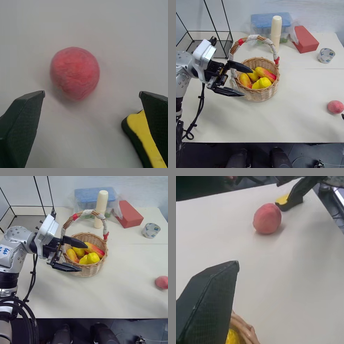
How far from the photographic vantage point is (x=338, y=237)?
482 millimetres

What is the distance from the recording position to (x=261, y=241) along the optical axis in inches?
20.64

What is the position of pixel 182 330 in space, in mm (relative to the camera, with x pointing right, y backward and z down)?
(-19, -61, 17)

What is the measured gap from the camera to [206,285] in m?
0.074

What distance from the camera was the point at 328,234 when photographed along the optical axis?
0.495 metres

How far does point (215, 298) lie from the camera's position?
78 millimetres

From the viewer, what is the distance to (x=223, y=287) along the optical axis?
0.278 ft

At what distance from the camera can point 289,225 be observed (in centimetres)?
54.8

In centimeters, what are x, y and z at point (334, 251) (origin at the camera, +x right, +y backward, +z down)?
(14.5, -44.9, -1.6)

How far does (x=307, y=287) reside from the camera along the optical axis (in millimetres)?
394

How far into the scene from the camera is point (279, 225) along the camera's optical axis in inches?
21.06
